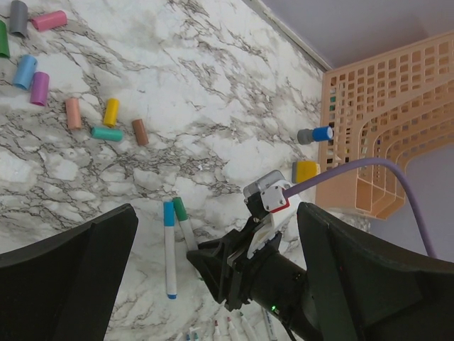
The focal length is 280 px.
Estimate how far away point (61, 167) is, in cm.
27.9
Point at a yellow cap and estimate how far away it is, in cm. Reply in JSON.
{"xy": [112, 103], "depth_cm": 30.7}
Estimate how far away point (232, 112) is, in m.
0.448
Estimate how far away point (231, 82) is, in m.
0.450
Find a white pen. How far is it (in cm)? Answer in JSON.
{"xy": [169, 212], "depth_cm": 35.2}
